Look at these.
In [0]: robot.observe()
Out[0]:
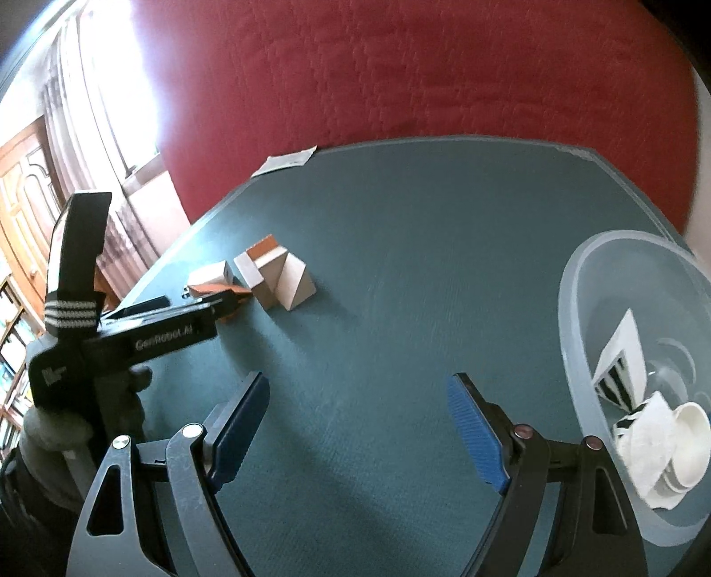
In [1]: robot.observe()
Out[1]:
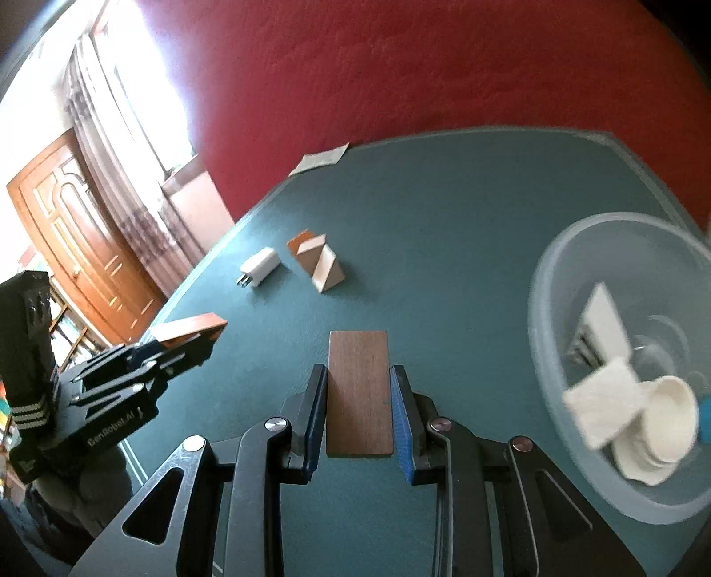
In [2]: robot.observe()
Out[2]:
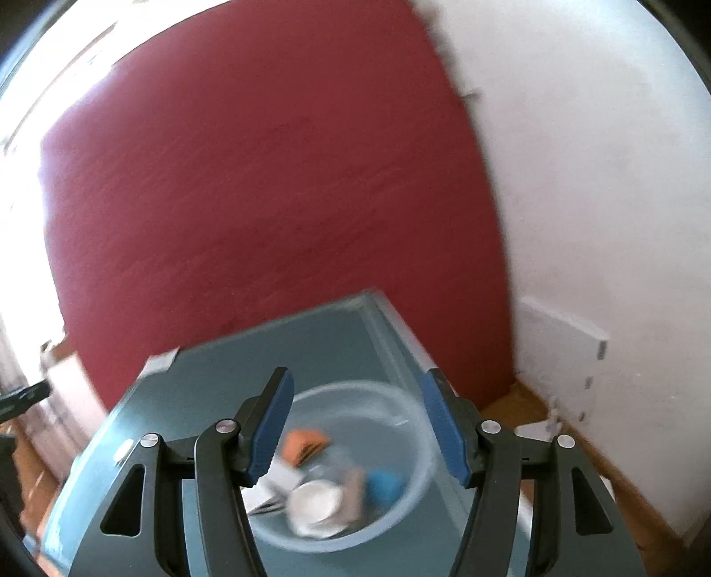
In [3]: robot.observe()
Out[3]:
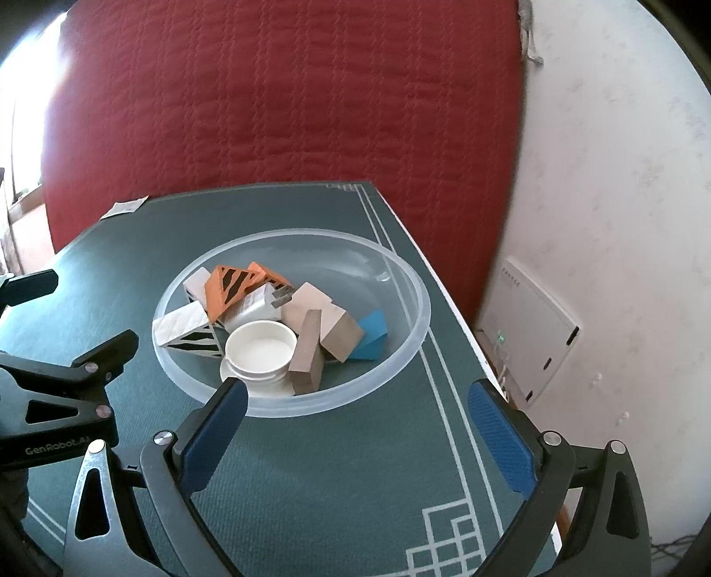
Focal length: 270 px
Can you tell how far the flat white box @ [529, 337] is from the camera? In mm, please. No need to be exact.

~752 mm

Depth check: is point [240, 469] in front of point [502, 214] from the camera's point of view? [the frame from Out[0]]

yep

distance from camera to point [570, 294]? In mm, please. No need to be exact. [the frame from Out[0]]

~111 mm

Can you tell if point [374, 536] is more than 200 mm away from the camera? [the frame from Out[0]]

nope

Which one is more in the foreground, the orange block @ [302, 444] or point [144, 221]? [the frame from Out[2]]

the orange block @ [302, 444]

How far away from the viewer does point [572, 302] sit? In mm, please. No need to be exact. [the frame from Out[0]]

~106 mm

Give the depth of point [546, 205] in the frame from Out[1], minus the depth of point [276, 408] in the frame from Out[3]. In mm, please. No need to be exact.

103 mm

